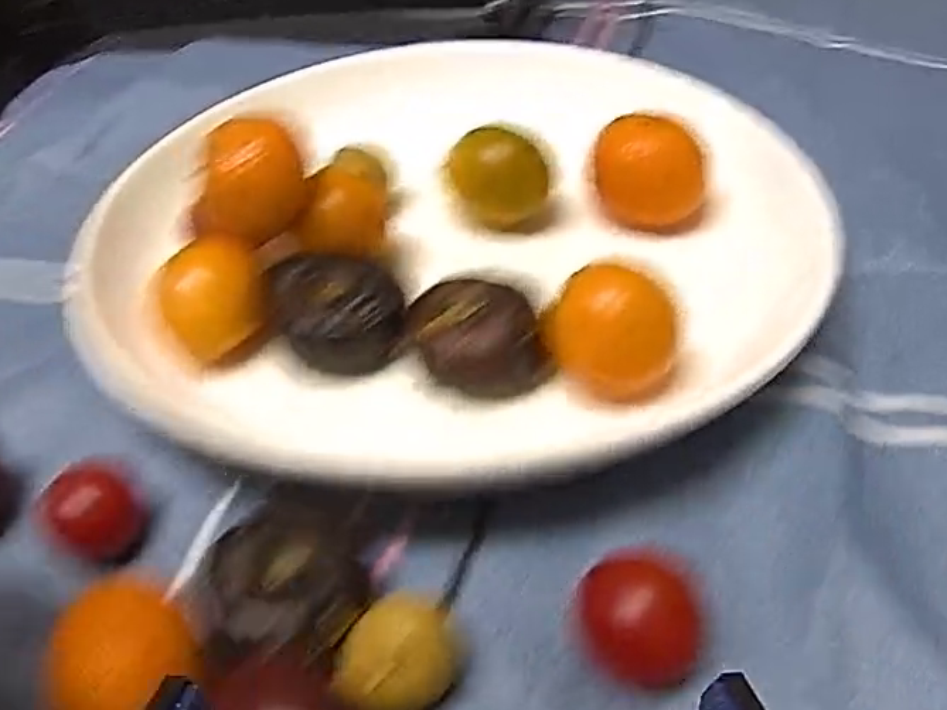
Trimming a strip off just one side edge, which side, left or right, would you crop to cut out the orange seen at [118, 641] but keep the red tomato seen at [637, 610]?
left

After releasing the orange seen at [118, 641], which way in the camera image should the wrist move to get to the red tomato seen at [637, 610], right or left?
right

